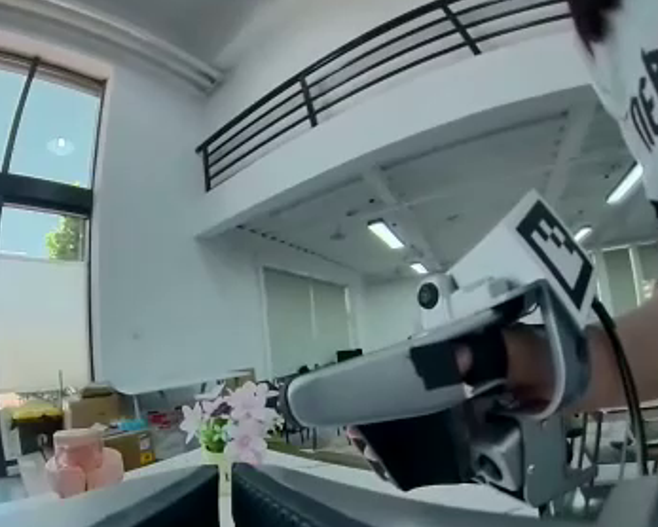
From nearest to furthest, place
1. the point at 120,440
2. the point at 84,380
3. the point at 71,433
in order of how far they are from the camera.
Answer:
the point at 71,433 → the point at 120,440 → the point at 84,380

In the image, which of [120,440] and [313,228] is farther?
[313,228]

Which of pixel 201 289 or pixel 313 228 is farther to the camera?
pixel 313 228

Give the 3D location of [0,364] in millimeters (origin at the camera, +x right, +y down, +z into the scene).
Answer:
(-2445, 657, 1136)

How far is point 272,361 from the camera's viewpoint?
3.777 m

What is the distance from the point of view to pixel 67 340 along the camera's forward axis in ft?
5.553

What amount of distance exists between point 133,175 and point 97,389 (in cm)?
221.4

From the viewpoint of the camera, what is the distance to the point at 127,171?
2.503 meters

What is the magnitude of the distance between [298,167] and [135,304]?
1.940 meters

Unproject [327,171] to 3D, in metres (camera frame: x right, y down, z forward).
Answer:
(0.004, -0.750, 2.430)

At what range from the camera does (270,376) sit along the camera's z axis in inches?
141.89

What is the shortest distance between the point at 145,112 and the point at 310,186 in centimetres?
224.9

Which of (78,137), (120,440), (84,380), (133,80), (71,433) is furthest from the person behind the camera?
(133,80)

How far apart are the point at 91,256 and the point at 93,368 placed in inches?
42.15

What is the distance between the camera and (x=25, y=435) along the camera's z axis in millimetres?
972

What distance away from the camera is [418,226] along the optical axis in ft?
14.598

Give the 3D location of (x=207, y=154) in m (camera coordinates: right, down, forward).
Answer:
(-1.434, -1.446, 3.411)

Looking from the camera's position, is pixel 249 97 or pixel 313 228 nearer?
pixel 249 97

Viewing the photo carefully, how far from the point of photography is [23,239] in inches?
62.23

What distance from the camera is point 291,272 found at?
465.4 centimetres

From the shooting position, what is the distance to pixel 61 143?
6.857ft

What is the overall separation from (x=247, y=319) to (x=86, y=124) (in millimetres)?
3066

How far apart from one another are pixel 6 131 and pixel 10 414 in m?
2.697
